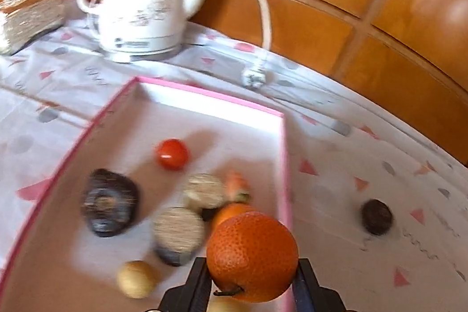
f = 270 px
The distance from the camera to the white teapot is 11.8 inches.
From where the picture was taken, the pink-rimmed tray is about 5.8 inches away.
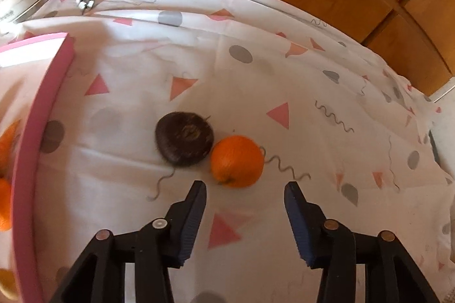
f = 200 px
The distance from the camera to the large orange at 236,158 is 5.2 inches.
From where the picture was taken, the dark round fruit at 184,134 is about 5.3 inches away.
